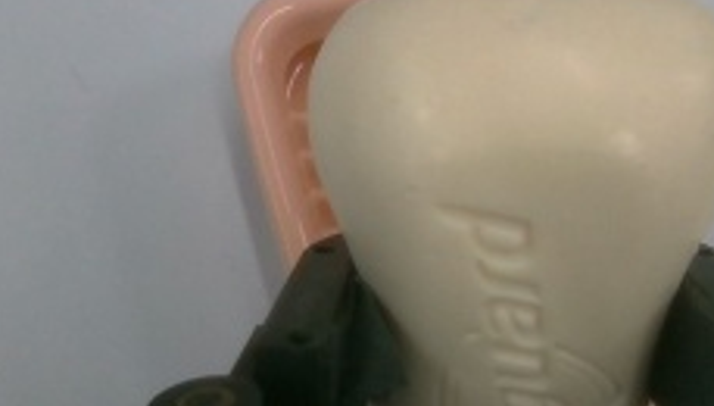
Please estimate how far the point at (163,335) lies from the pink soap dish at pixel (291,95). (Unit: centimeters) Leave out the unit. 7
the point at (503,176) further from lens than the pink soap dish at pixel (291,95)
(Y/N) N.
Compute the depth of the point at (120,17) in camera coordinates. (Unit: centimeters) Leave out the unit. 19
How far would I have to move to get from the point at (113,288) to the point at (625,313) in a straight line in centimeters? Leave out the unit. 14
